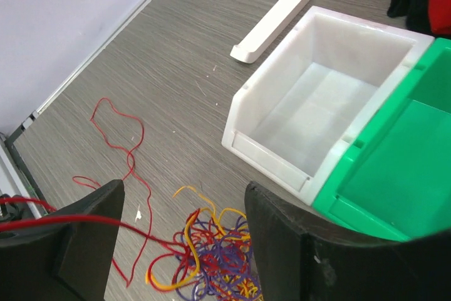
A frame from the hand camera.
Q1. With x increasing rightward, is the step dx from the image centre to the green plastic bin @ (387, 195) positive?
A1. yes

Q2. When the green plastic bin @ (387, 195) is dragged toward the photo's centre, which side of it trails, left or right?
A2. right

